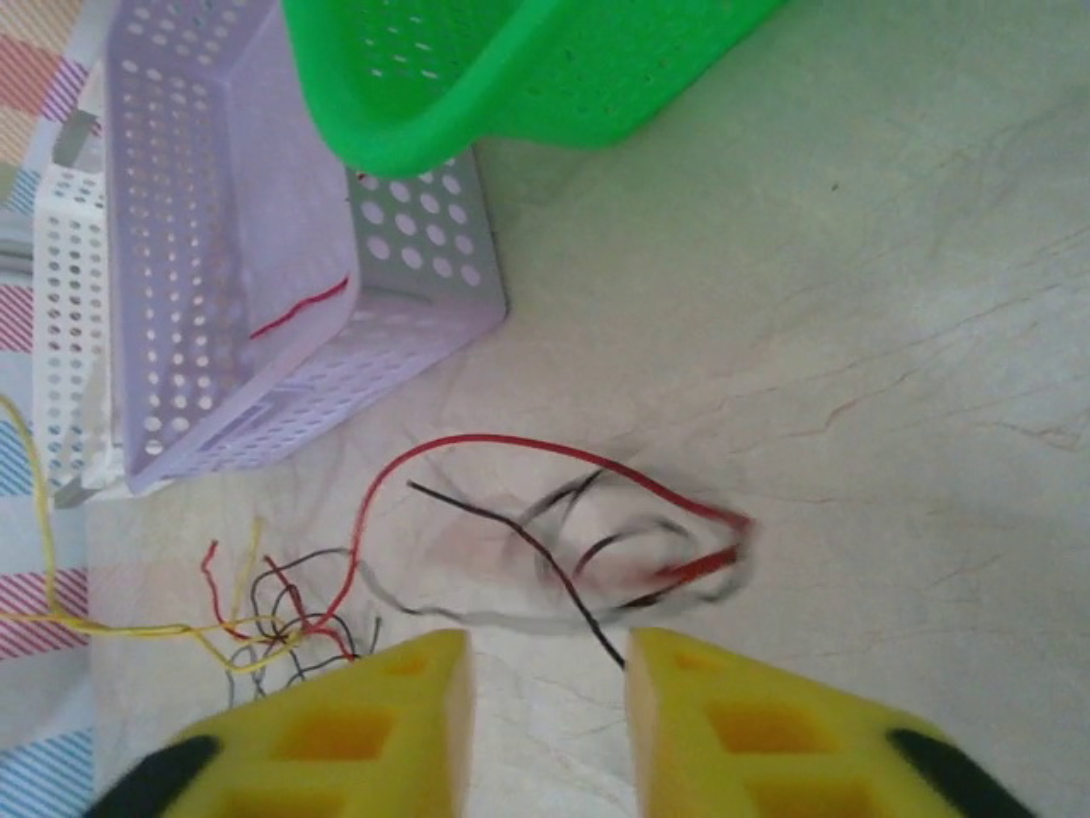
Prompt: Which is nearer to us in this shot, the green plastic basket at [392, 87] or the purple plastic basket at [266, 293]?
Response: It's the green plastic basket.

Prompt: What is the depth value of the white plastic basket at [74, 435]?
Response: The camera is 0.561 meters from the white plastic basket at [74, 435].

